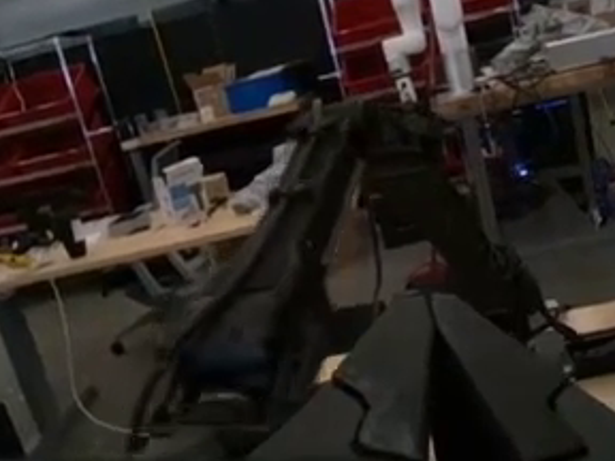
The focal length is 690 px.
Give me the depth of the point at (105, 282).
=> 413 cm
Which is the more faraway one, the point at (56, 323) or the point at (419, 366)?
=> the point at (56, 323)
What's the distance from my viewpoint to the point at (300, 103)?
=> 431 cm
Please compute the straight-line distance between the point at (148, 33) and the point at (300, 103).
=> 127 cm
